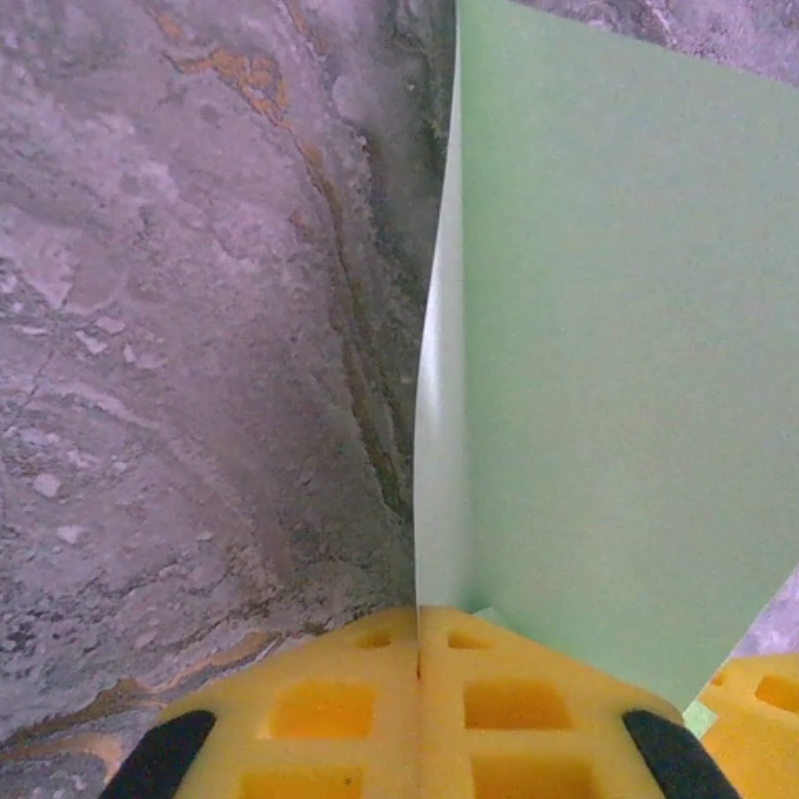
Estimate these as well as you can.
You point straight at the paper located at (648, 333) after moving 3.3 cm right and 4.0 cm up.
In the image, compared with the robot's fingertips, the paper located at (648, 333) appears higher.
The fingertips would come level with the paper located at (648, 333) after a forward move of 2.0 cm.
